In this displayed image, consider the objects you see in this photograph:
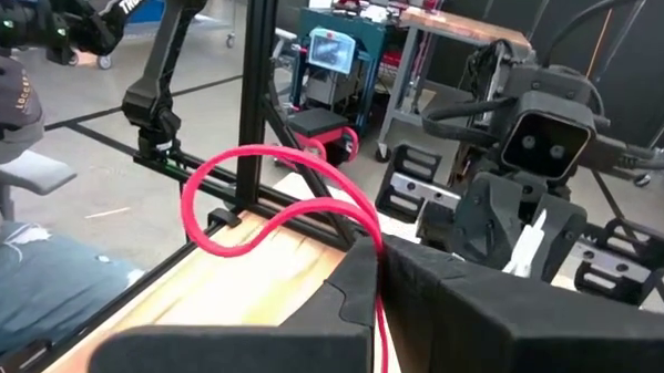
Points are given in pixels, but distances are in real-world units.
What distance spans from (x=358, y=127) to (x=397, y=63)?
90.3 cm

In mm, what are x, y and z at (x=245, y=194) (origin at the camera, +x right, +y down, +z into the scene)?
(-165, 15, 689)

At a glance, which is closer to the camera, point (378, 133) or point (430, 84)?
point (378, 133)

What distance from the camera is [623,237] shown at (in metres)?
0.228

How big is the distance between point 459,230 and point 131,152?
226.6 centimetres

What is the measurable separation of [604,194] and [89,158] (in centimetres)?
379.4

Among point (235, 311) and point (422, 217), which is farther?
point (235, 311)

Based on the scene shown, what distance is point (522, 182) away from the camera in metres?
0.236

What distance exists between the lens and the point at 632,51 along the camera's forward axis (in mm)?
3498

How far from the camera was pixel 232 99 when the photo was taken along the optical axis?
3096 mm

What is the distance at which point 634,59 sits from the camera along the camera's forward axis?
351.1 cm

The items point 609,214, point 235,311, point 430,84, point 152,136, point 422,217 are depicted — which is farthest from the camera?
point 430,84

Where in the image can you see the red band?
[370, 221]

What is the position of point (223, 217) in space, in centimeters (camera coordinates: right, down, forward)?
(-20.0, 5.7, 66.5)

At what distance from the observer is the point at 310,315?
6.1cm

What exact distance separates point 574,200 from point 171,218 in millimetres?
2900

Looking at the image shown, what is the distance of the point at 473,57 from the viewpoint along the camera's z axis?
20.76 inches

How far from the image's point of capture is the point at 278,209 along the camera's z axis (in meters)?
0.700
